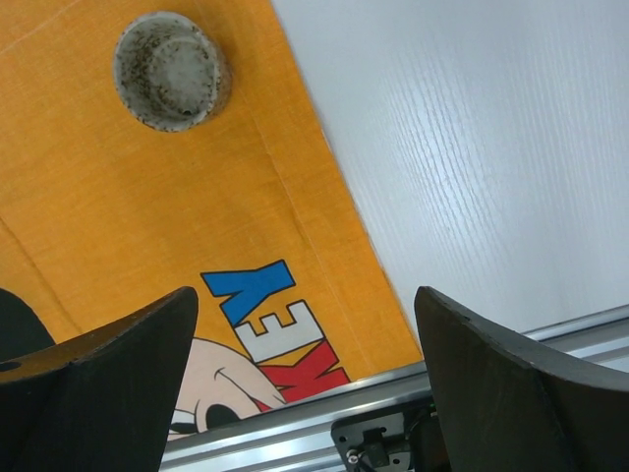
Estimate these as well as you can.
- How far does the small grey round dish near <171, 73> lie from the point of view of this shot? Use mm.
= 276
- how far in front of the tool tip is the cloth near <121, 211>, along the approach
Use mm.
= 141
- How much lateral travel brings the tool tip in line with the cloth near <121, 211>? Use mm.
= left by 155
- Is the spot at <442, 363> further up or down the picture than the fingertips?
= down
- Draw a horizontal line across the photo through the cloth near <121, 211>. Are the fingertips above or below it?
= below
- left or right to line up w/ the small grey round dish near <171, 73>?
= left
